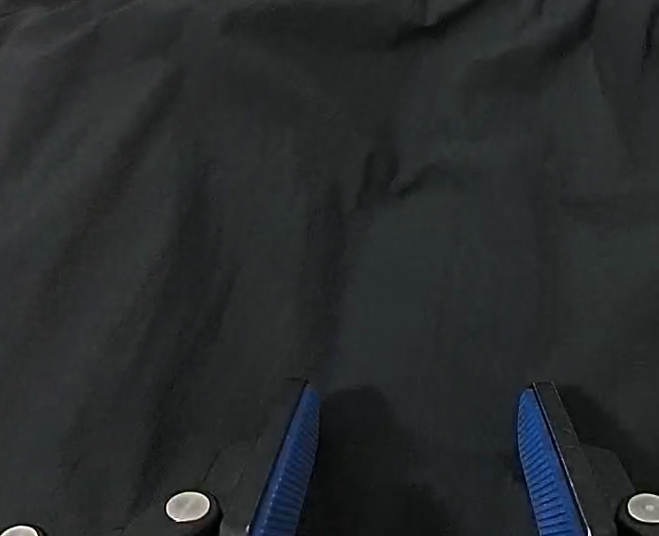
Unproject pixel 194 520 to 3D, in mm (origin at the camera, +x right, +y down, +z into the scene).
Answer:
(-20, 35, 76)

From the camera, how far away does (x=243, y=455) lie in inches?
3.65

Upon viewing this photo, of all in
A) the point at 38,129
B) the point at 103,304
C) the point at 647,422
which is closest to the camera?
the point at 647,422

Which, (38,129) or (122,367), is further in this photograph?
(38,129)

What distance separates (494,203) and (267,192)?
0.200ft

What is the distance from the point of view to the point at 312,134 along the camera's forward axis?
0.551ft

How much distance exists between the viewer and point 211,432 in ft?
0.418

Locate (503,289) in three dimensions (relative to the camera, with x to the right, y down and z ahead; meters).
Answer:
(0.041, 0.005, 0.135)

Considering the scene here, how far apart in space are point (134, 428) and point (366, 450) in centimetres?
5.4

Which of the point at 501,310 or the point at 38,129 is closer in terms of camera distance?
the point at 501,310

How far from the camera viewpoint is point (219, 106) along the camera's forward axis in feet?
0.583

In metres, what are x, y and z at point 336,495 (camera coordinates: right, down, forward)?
(0.000, 0.047, 0.115)

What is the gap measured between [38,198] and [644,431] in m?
0.178

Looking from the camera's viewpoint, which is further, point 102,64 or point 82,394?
point 102,64

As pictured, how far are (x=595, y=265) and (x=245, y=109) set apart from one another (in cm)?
11.2

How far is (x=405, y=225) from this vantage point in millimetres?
150

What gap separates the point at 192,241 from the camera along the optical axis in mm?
153

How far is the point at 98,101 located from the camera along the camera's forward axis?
7.31 inches

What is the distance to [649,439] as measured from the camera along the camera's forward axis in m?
0.110

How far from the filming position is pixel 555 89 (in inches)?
6.64

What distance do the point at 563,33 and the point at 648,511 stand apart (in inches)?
6.40

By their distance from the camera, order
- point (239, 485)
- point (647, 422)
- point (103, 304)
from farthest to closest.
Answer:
point (103, 304) → point (647, 422) → point (239, 485)

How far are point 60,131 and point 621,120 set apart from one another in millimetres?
182
